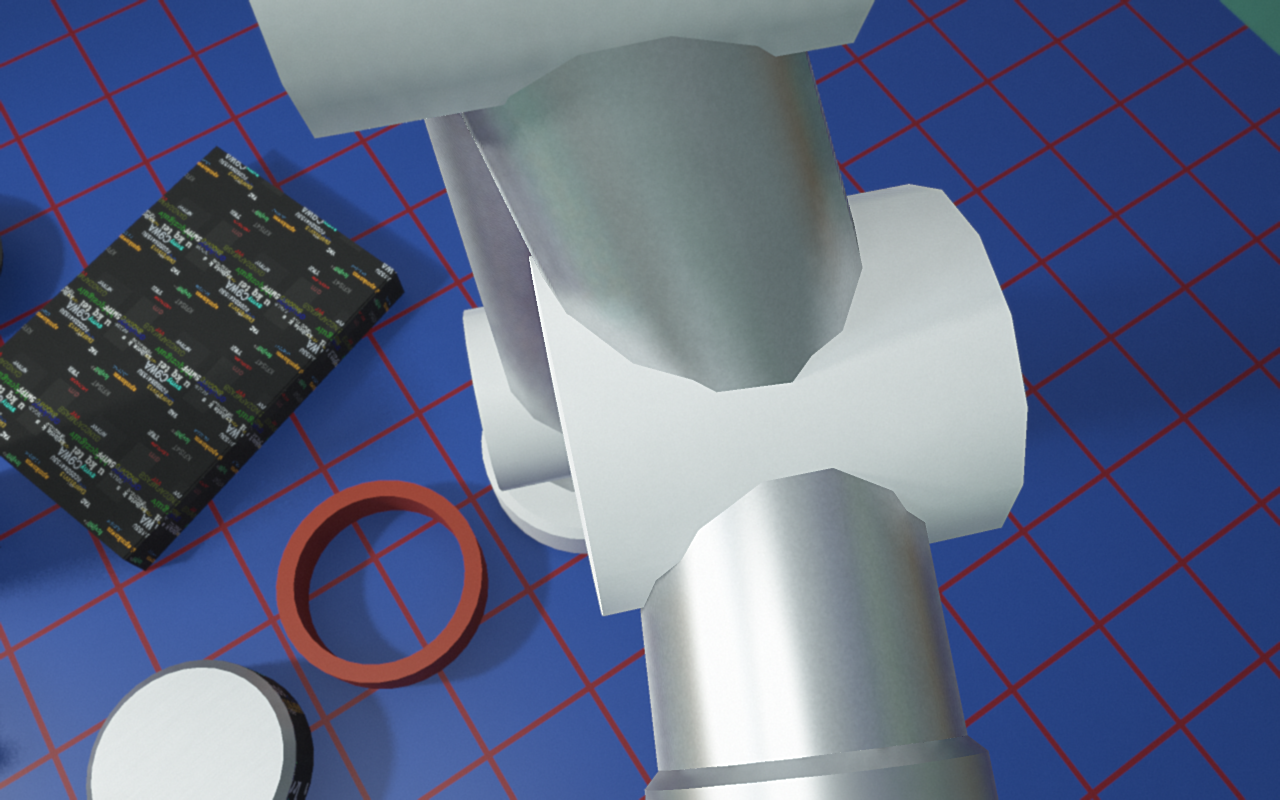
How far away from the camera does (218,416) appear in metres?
0.50

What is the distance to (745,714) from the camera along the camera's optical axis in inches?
6.87

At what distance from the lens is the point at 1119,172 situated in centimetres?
58.1

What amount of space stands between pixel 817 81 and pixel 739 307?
1.544 ft

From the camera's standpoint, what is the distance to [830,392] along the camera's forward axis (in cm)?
18.2

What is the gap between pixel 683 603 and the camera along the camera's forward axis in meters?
0.19

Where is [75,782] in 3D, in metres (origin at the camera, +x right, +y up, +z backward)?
(-0.246, -0.167, -0.459)

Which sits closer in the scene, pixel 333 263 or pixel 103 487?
pixel 103 487

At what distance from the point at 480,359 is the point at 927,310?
9.19 inches

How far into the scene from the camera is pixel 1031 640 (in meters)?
0.48

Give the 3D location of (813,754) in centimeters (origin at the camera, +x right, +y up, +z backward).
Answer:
(2.8, -5.7, -16.9)

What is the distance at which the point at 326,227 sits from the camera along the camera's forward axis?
1.765ft

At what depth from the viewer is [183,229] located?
0.54 m

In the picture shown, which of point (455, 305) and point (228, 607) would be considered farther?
point (455, 305)

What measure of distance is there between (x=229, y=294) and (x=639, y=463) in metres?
0.41

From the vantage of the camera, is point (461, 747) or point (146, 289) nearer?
point (461, 747)

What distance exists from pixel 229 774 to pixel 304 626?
66 mm
